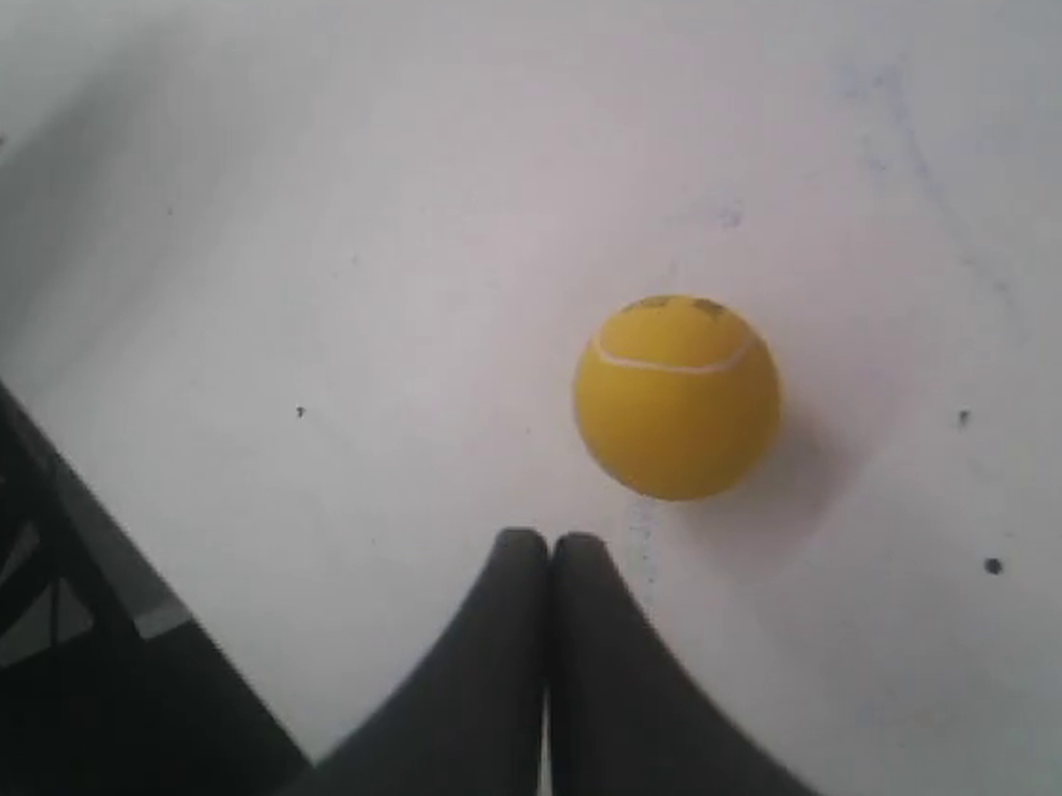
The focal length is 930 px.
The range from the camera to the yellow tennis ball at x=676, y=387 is 238 millimetres.
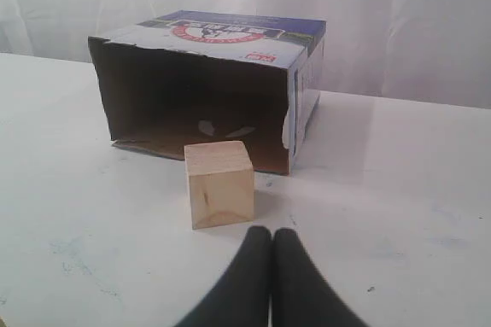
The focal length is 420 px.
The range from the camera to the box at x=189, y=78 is 697 millimetres.
